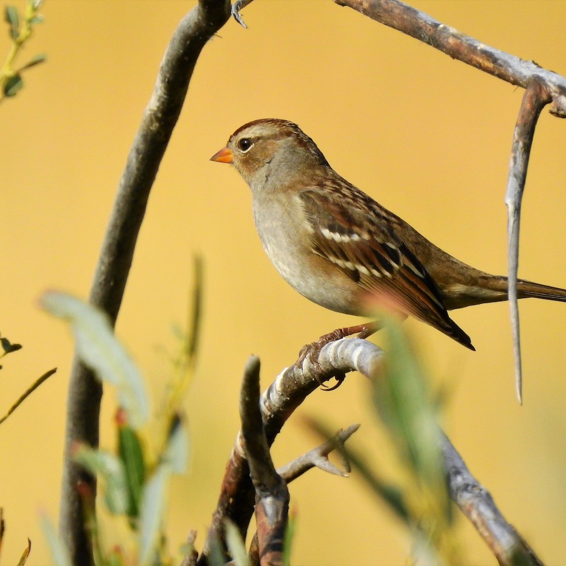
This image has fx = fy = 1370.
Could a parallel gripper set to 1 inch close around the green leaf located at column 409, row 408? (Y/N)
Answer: Y
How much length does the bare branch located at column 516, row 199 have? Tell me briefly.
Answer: 4.5 inches, roughly.
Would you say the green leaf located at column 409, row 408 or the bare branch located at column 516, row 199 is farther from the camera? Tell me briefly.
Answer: The bare branch is deeper.
